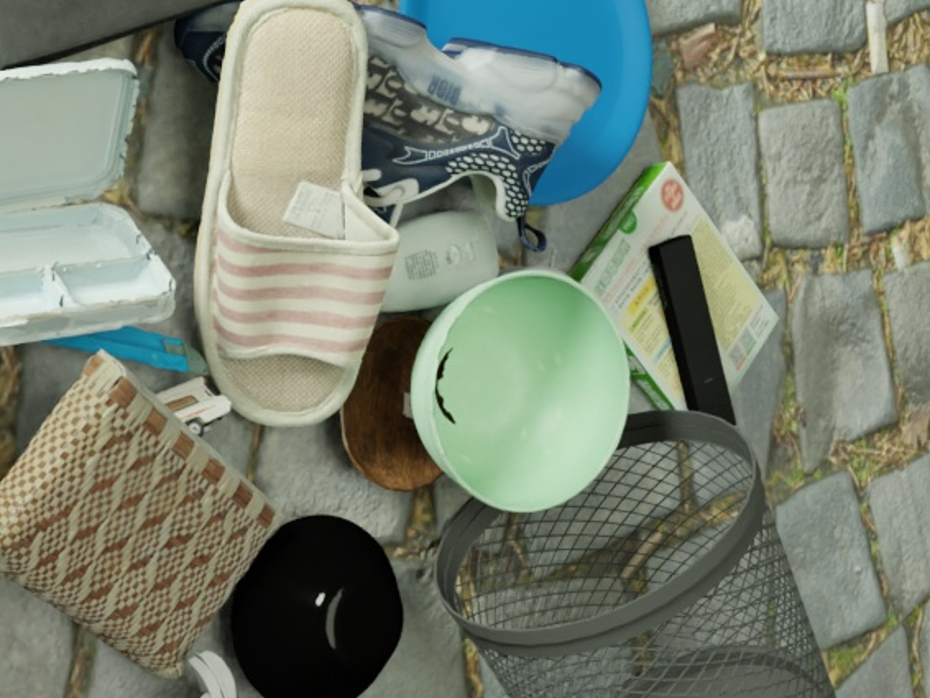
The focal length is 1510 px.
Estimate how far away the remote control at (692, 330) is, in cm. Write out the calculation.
Edge pixels: (668, 238), (712, 415)
Real span parallel to the image plane ≈ 13.4 cm
Span in pixels = √((712 - 668)² + (415 - 238)²) = 182 px
Depth = focal length · real span / span in pixels = 1510 · 13.4 / 182 = 111.2 cm
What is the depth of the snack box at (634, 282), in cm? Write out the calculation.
Edge pixels: (615, 208), (736, 385)
Real span parallel to the image plane ≈ 16.1 cm
Span in pixels = √((736 - 615)² + (385 - 208)²) = 214 px
Depth = focal length · real span / span in pixels = 1510 · 16.1 / 214 = 113.6 cm
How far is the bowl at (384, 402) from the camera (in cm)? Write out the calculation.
Edge pixels: (385, 315), (400, 491)
Real span parallel to the image plane ≈ 11.6 cm
Span in pixels = √((400 - 385)² + (491 - 315)²) = 177 px
Depth = focal length · real span / span in pixels = 1510 · 11.6 / 177 = 99.0 cm
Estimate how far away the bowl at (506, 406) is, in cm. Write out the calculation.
Edge pixels: (519, 270), (519, 513)
Real span parallel to the image plane ≈ 15.5 cm
Span in pixels = 513 - 270 = 243 px
Depth = focal length · real span / span in pixels = 1510 · 15.5 / 243 = 96.3 cm
